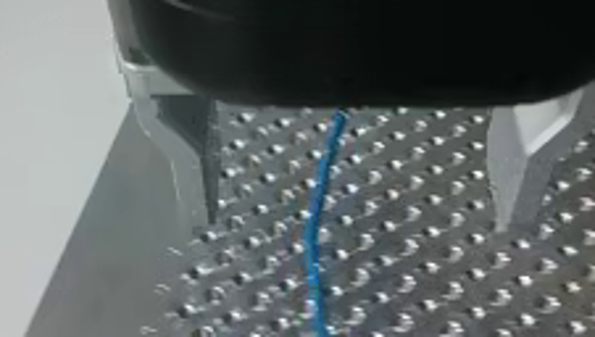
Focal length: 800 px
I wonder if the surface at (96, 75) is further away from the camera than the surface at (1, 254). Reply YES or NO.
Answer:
YES
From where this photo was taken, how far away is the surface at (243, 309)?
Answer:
The camera sees the surface at (243, 309) at a depth of 33.5 centimetres.
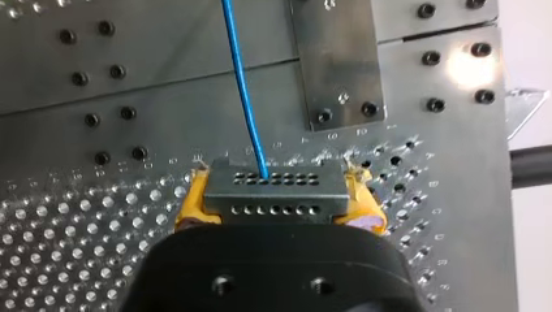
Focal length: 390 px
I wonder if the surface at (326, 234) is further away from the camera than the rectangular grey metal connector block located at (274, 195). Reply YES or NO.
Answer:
NO
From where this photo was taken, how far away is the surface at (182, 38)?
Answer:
The camera sees the surface at (182, 38) at a depth of 28.9 centimetres.
